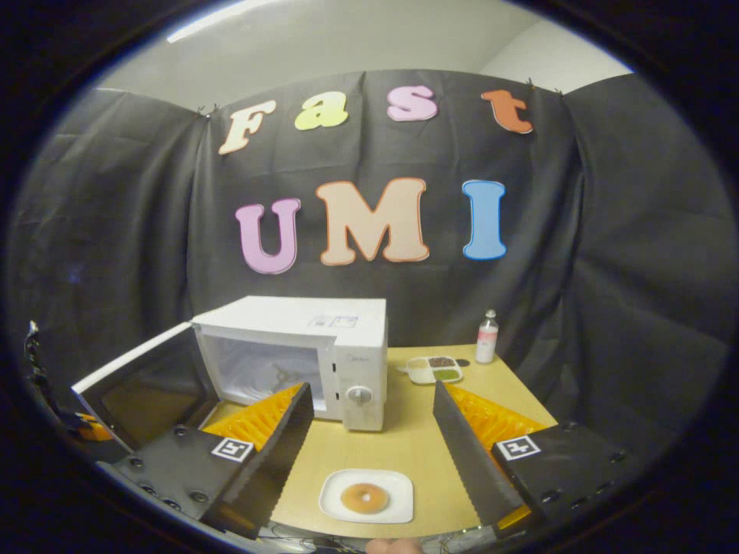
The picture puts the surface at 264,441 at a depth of 75 millimeters.
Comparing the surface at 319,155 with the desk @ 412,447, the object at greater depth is the surface at 319,155.
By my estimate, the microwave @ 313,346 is 417 millimeters from the camera.
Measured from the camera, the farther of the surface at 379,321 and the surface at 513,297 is the surface at 513,297.
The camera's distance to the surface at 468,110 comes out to 654 millimeters.
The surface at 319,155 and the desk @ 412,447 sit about 971 millimeters from each other.
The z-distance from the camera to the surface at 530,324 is 765 millimeters.
